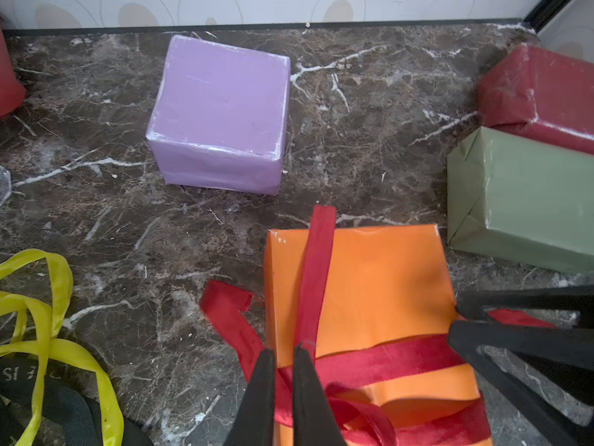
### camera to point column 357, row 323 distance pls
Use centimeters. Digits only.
17.5

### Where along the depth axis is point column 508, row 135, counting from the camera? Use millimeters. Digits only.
319

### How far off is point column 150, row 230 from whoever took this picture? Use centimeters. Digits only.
27.5

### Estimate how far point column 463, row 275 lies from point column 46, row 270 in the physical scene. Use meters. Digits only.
0.475

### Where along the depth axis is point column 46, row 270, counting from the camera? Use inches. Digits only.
9.7

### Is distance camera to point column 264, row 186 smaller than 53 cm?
yes

